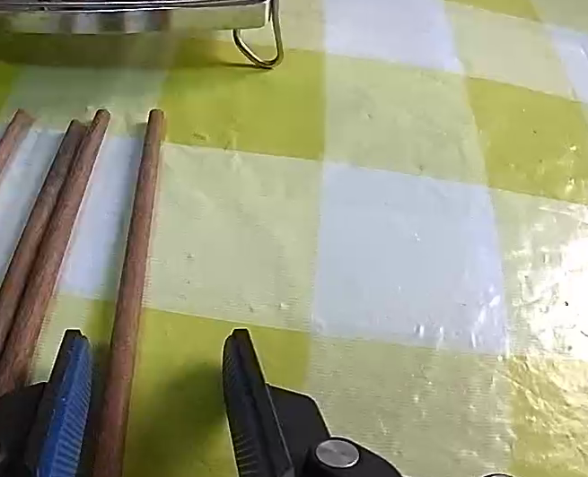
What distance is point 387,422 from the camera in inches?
5.12

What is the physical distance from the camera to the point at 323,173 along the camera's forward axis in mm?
171

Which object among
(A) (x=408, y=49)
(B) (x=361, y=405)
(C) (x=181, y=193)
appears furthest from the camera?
(A) (x=408, y=49)

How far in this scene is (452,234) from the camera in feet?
0.539

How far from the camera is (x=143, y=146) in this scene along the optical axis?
0.169 m

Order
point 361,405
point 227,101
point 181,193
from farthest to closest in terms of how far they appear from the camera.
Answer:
point 227,101
point 181,193
point 361,405

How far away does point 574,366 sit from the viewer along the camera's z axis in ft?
0.473

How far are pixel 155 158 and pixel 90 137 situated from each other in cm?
2.3

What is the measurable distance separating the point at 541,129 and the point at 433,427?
125mm

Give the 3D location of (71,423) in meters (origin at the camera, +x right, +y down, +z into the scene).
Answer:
(-0.039, 0.034, 0.090)

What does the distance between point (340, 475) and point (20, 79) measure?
0.585ft

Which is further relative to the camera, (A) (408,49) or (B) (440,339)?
(A) (408,49)

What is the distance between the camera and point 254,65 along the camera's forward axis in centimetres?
19.6

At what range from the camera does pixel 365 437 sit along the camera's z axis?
127mm

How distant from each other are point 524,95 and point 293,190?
4.45 inches

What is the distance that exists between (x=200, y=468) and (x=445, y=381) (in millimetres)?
65

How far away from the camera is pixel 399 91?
198 mm

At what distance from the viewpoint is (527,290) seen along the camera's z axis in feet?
0.514

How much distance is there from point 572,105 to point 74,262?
202 millimetres

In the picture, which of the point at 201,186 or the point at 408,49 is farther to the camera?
the point at 408,49

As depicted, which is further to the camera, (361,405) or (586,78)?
(586,78)

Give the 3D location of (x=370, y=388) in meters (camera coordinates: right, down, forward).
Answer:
(0.020, 0.037, 0.134)

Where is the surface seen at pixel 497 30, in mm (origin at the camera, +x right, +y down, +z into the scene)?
(99, -93, 233)
